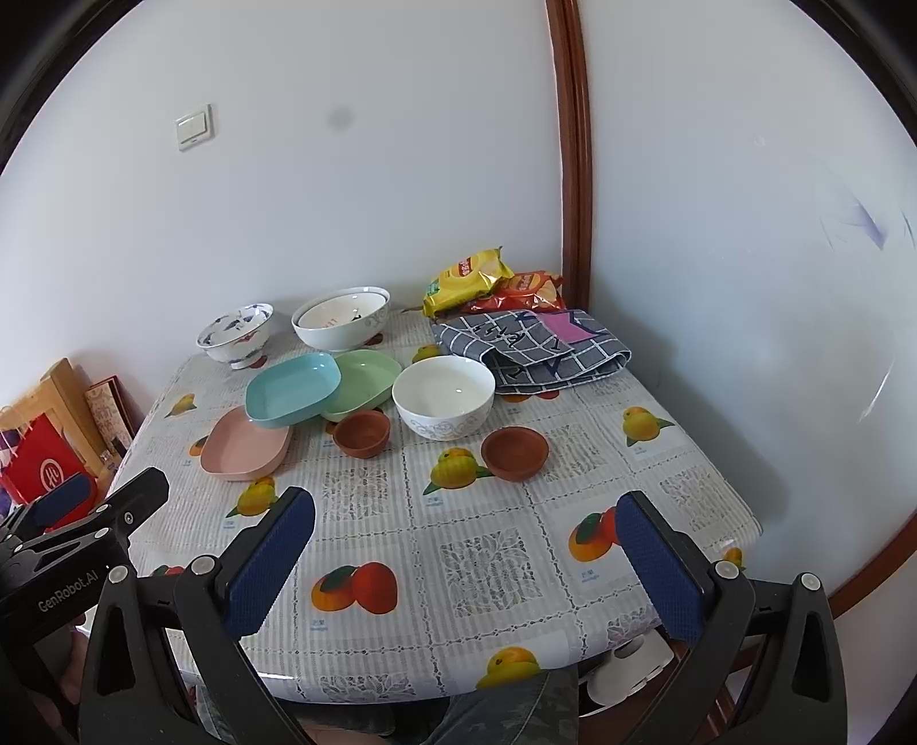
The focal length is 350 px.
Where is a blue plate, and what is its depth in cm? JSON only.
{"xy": [291, 391], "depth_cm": 46.4}
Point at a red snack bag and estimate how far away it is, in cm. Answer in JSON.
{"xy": [533, 290], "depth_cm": 62.6}
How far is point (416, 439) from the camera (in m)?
0.43
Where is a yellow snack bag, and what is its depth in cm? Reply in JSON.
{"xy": [473, 278], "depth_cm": 62.8}
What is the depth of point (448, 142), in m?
0.60
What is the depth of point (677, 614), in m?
0.06
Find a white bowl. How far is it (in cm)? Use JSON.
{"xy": [444, 396], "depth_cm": 45.9}
